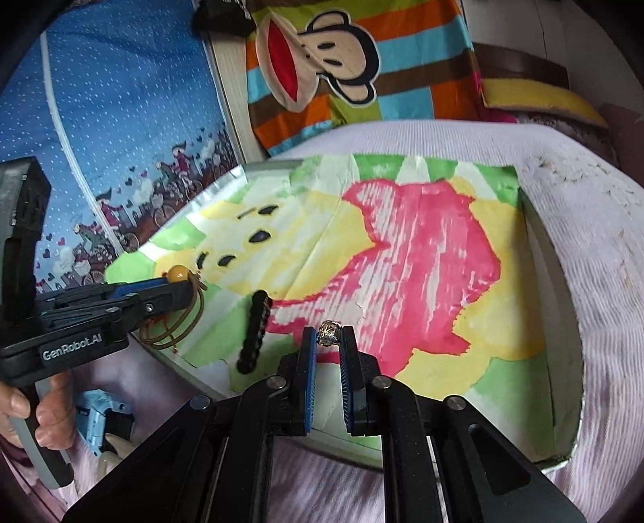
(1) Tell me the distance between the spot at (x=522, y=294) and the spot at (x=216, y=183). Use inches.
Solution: Somewhere around 13.5 in.
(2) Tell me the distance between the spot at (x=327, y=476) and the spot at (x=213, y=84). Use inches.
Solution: Somewhere around 53.4 in.
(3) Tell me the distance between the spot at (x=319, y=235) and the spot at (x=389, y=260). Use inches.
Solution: Somewhere around 2.6 in.
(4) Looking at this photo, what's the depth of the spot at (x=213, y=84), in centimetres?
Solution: Somewhere near 84.2 cm.
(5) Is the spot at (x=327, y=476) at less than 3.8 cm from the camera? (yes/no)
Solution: no
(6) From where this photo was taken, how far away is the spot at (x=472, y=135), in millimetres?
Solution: Roughly 289 mm.
